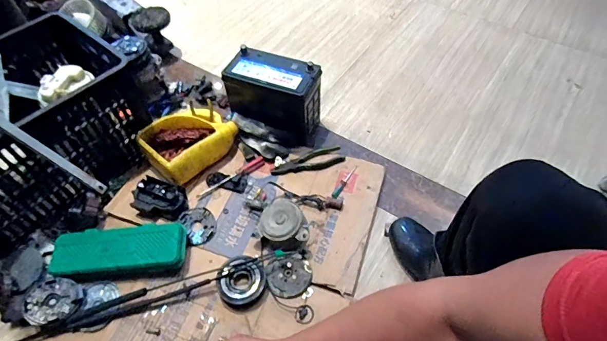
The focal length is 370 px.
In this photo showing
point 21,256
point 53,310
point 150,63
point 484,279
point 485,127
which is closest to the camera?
point 484,279

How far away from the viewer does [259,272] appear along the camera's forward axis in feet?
2.623

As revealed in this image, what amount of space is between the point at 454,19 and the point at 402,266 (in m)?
1.104

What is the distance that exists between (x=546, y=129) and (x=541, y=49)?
0.350 m

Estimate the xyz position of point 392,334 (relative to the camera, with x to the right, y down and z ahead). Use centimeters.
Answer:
(9.6, 17.8, 40.1)

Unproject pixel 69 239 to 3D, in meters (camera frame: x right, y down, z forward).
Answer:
(-0.528, 0.154, 0.832)

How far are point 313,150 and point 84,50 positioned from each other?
700mm

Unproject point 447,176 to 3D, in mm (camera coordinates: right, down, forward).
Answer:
(392, 16, 1010)

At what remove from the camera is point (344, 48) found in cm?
139.4

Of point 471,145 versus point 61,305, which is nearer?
point 61,305

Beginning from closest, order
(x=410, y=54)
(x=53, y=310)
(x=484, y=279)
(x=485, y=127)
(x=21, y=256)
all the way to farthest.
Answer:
(x=484, y=279) < (x=53, y=310) < (x=21, y=256) < (x=485, y=127) < (x=410, y=54)

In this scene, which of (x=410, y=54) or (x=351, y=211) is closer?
(x=351, y=211)

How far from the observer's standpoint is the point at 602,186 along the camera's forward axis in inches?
37.86

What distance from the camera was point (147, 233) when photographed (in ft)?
2.671

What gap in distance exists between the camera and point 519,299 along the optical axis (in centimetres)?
32.5

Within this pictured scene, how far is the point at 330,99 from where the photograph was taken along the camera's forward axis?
1178 millimetres

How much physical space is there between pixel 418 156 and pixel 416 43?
543mm

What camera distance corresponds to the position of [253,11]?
149.5 cm

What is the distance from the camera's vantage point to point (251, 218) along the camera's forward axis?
0.908 metres

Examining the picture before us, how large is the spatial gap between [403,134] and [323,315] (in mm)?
592

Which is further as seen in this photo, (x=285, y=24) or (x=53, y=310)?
(x=285, y=24)

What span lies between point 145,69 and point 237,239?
0.557 metres

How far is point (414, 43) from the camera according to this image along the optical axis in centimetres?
137.2
